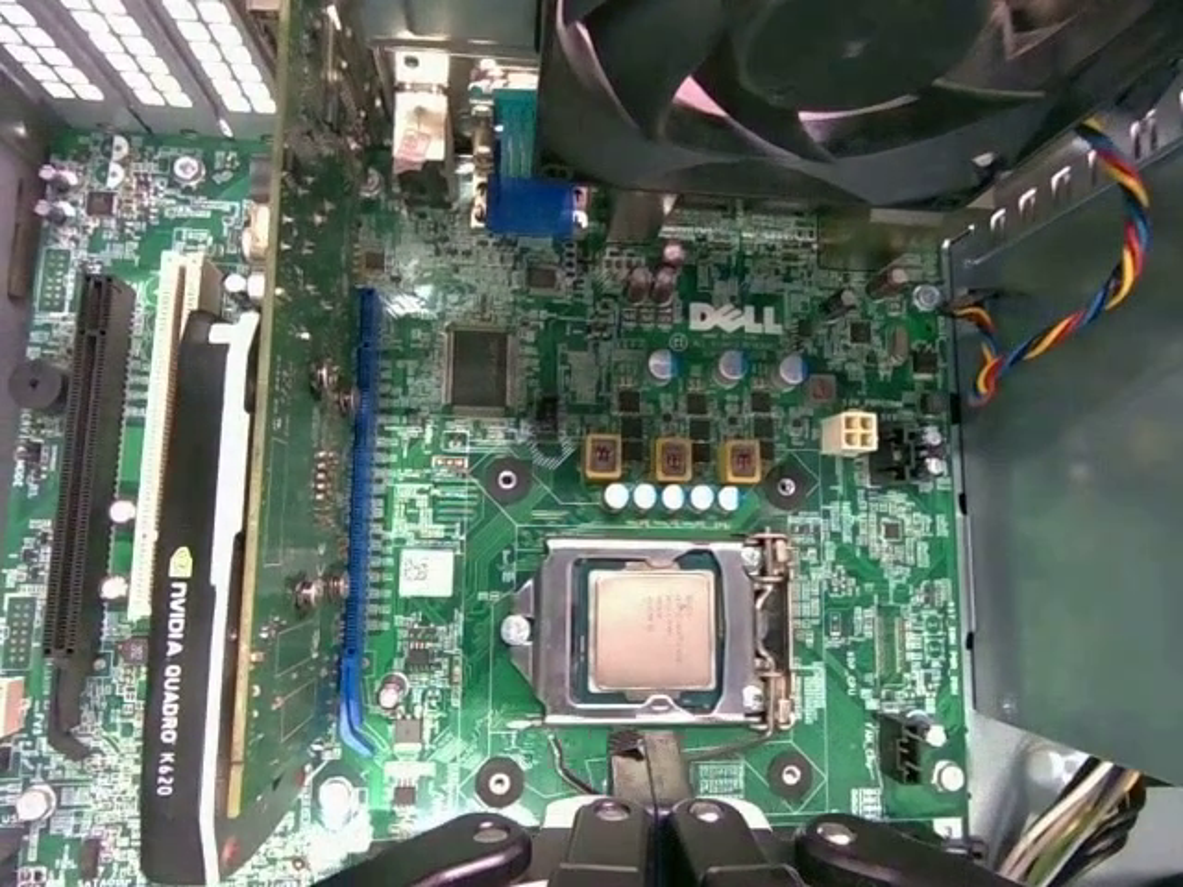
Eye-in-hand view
1. The cpu at (651, 631): how wide? A rough figure will do.
32 mm
2. The black knuckles at (731, 852) and the cpu at (651, 631): distance? A rough figure will do.
92 mm
3. Estimate, in the real 3D scene, the distance from the big black round fan at (814, 95) to the green motherboard at (557, 520). A rough figure will do.
114 mm
4. Let me know the depth of the black knuckles at (731, 852). A rough figure will do.
92 mm
